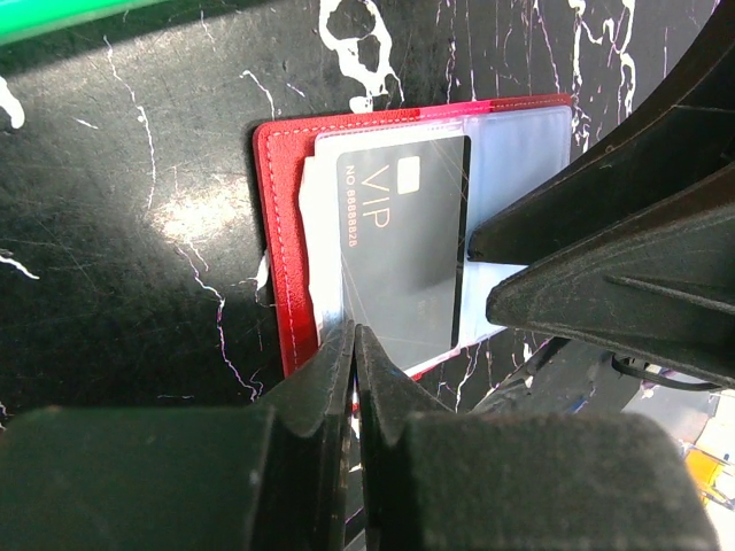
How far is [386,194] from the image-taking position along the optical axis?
144 mm

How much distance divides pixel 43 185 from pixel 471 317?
15.3cm

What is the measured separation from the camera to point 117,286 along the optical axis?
0.109 m

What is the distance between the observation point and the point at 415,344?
0.173 metres

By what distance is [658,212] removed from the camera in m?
0.122

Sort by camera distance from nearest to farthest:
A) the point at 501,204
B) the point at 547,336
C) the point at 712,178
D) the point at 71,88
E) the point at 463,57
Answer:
the point at 71,88, the point at 712,178, the point at 463,57, the point at 501,204, the point at 547,336

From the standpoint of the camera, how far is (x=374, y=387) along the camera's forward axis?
0.089m

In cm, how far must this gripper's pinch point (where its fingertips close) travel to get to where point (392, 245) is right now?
3.2

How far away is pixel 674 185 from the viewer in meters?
0.156

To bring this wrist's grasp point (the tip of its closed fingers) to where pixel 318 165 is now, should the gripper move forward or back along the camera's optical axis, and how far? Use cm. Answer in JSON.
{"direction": "back", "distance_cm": 2.2}

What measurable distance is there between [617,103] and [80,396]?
0.912ft

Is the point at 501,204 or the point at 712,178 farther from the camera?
the point at 501,204

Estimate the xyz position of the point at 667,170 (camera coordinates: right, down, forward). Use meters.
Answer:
(0.107, -0.038, 0.153)

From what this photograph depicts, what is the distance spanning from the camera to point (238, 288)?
129mm

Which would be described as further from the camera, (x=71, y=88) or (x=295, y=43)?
(x=295, y=43)

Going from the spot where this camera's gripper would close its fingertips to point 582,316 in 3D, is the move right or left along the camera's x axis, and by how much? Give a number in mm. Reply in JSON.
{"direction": "right", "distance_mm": 71}

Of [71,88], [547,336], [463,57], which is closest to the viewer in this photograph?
[71,88]

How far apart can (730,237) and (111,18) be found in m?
0.159

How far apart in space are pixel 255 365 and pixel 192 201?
0.054 meters

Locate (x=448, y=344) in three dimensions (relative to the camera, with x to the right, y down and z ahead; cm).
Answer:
(3.7, 2.7, 18.5)

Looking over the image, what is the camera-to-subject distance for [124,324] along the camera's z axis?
0.112 metres

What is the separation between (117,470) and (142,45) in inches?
3.92

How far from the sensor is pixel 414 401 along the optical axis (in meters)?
0.082

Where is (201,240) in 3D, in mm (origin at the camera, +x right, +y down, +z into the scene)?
(-42, -10, 119)

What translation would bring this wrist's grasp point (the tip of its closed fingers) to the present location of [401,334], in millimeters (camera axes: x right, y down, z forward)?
(17, 2, 17)

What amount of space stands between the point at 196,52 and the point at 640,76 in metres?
0.252

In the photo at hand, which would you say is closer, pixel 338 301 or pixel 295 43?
pixel 295 43
